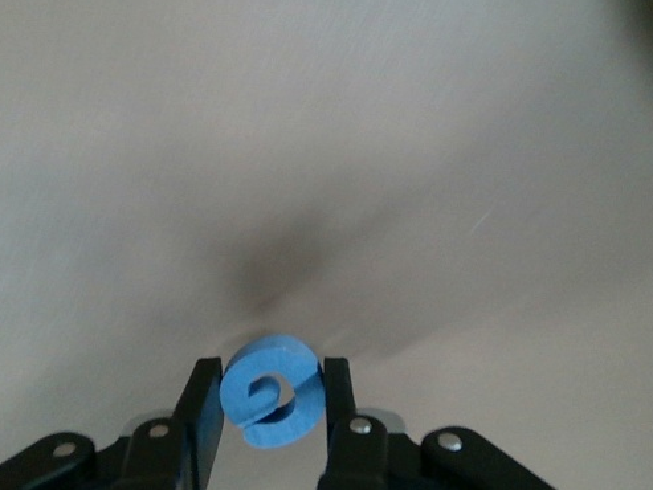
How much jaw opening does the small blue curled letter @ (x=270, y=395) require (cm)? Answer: 3.1 cm.
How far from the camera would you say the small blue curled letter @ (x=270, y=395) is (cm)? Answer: 14.7 cm.
